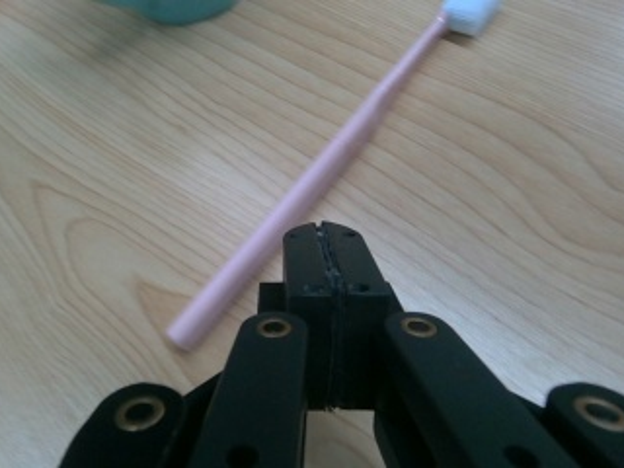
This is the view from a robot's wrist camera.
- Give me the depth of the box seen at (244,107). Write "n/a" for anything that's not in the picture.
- n/a
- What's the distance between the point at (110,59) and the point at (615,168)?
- 21 centimeters.
